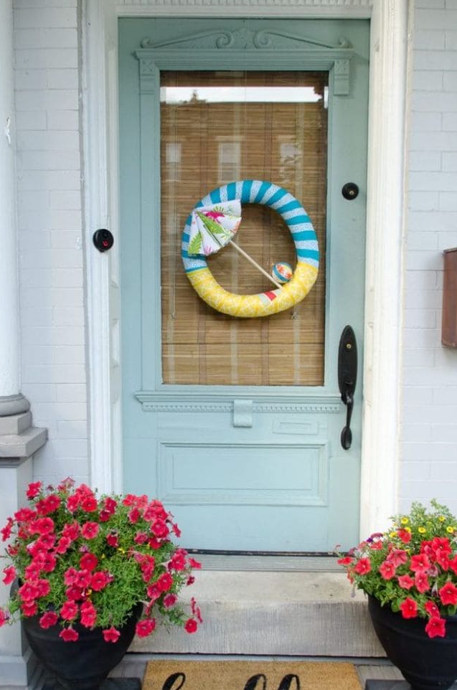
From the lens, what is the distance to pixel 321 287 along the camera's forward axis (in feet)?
8.89

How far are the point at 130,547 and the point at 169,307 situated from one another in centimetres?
112

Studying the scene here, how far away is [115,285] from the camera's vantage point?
8.52 ft

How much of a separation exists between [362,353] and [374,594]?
1057mm

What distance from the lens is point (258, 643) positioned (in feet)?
7.67

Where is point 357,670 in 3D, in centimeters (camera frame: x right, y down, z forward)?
(49, 124, 231)

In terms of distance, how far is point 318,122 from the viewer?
8.82ft

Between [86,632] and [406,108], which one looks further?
[406,108]

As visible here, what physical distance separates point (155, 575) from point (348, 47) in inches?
88.1

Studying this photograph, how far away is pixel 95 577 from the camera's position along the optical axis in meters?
1.81

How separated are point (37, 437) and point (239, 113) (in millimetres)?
1607

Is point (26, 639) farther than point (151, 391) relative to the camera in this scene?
No

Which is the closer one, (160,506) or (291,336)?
(160,506)

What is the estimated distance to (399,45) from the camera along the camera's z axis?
231 centimetres

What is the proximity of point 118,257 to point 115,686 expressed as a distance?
5.41 ft

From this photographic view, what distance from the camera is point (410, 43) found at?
2.29m

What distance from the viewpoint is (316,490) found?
8.99ft

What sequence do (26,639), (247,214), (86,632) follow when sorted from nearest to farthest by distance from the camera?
(86,632)
(26,639)
(247,214)

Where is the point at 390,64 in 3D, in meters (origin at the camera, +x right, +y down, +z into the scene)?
(0.62, -1.06, 2.36)

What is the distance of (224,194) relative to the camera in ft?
8.49

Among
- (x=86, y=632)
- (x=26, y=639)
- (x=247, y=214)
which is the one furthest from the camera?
(x=247, y=214)

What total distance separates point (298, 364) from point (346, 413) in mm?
302

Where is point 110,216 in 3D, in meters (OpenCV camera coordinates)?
(-0.49, -0.52, 2.53)
